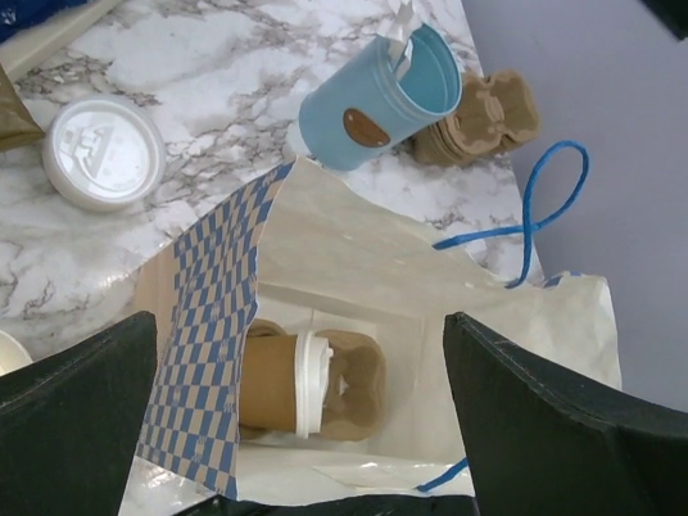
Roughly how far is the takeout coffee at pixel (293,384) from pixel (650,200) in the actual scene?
Approx. 0.605 meters.
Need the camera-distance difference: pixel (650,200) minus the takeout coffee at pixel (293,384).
Approx. 0.336 meters.
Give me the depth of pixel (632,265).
Approx. 0.756 meters.
